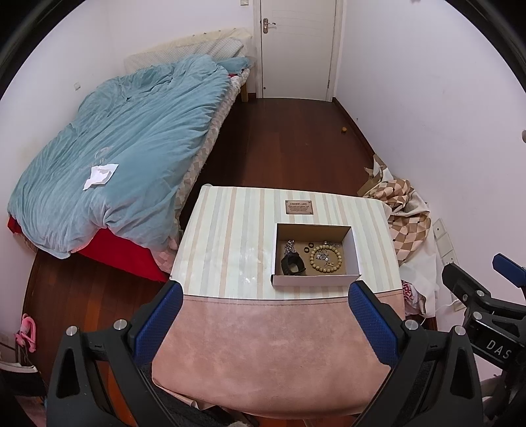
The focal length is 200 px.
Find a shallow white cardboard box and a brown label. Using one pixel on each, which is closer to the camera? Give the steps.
Shallow white cardboard box: pixel (327, 280), depth ≈ 38.4 cm
Brown label: pixel (293, 206), depth ≈ 54.8 cm
Depths: 38.4 < 54.8
Closer: shallow white cardboard box
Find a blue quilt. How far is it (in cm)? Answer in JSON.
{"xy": [147, 120], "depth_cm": 65.6}
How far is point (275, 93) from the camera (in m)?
2.06
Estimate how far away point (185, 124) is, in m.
0.64
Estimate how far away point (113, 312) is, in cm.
74.5
